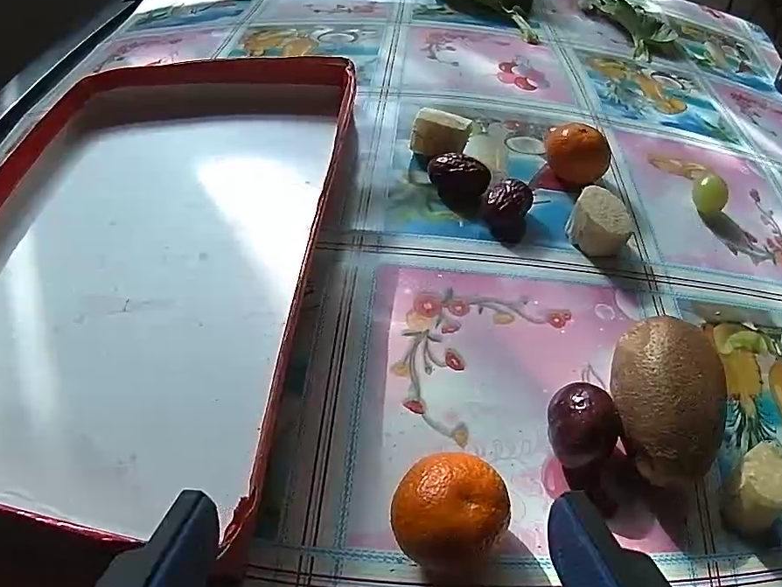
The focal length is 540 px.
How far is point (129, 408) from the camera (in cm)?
19.0
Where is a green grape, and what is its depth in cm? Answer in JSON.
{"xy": [712, 195], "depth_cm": 26.2}
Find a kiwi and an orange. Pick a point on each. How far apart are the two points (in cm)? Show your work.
Kiwi: at (668, 373), depth ≈ 16.3 cm
Orange: at (450, 511), depth ≈ 14.3 cm
Gap in the image plane ≈ 8.5 cm
Depth gap = 16.3 - 14.3 = 2.0 cm
Straight-line distance = sqrt(gap in the image plane^2 + depth gap^2) = sqrt(8.5^2 + 2.0^2) = 8.7 cm
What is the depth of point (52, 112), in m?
0.282
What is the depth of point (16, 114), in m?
0.338
